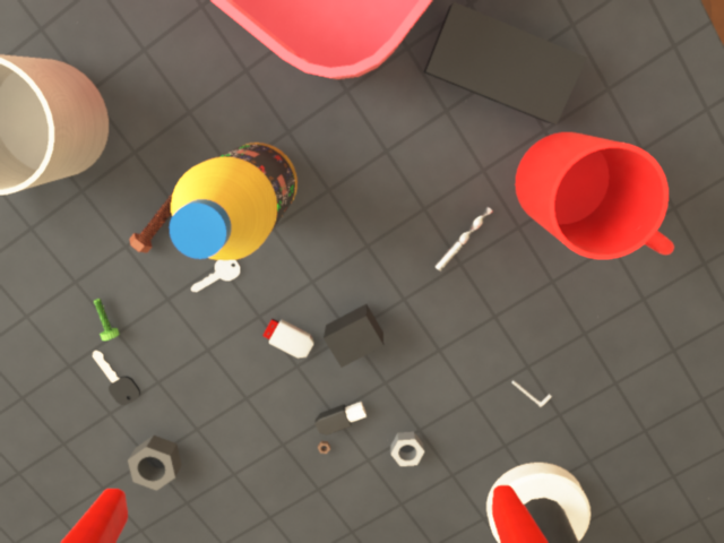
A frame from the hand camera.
lateral gap from the jaws to the block located at (353,335): 9 mm to the right
jaw tip to the plug located at (338,417) distance: 428 mm
the bottle or the plug located at (289,338) nearest fingertips: the bottle
